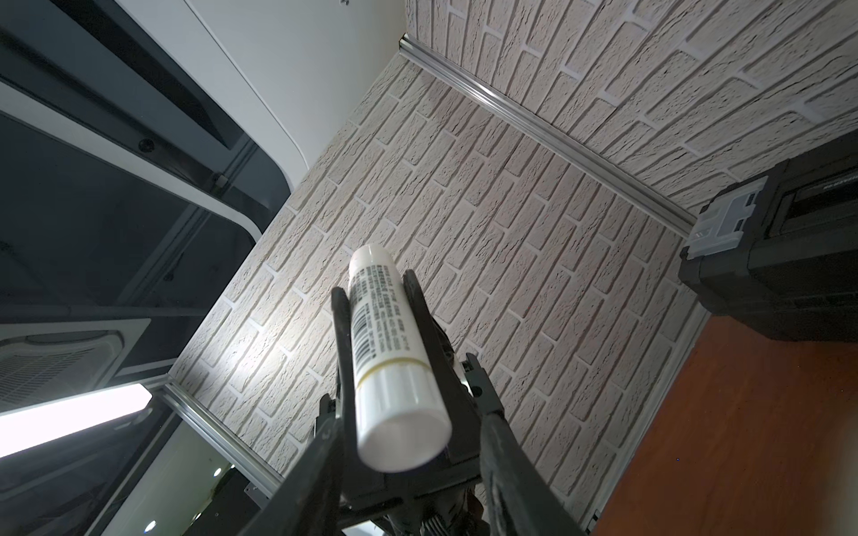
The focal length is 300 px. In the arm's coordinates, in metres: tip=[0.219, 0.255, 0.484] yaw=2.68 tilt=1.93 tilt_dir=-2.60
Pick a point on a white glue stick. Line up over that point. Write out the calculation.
White glue stick: at (400, 410)
Where the gripper would land: (416, 434)
Error right in the picture ≈ 0.007 m (as if seen from straight overhead; perspective puts the point's pixel left of the landing spot)
Error up in the picture ≈ -0.020 m (as if seen from straight overhead; perspective puts the point's pixel above the landing spot)
Picture right, in the arm's axes = (cos(yaw), sin(yaw)) = (cos(2.68), sin(2.68)) = (-0.895, 0.445)
Picture up, in the arm's axes = (-sin(yaw), cos(yaw)) = (-0.445, -0.895)
Move = error right × picture right + error up × picture up = 0.007 × (-0.895, 0.445) + (-0.020) × (-0.445, -0.895) = (0.003, 0.021) m
New position = tip + move = (0.219, 0.255) + (0.003, 0.021) = (0.222, 0.276) m
Length of the move = √(0.003² + 0.021²) = 0.021 m
Lined up to begin with (within 0.02 m)? 0.021 ≥ 0.02, so no
